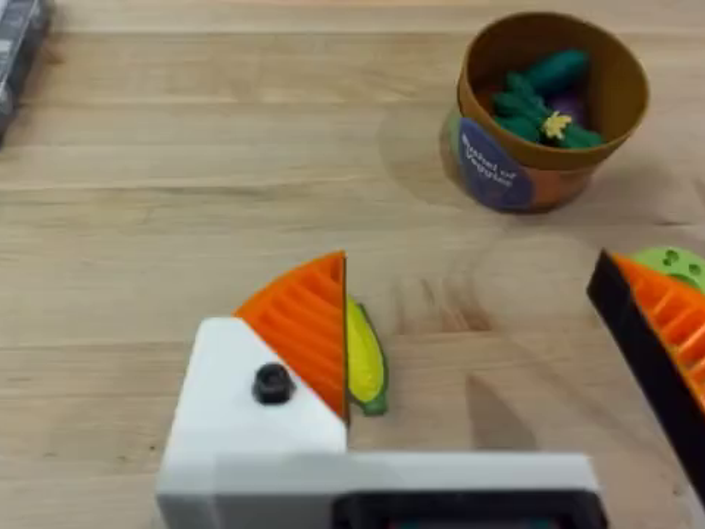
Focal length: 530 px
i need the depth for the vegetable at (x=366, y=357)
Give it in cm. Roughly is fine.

~37 centimetres.

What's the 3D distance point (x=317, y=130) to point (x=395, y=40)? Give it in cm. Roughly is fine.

~16 centimetres.

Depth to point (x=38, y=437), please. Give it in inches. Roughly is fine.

~14 inches.

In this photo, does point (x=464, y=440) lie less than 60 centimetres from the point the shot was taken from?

Yes.

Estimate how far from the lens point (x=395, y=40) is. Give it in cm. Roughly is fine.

~60 centimetres.

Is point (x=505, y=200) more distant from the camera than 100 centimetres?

No.

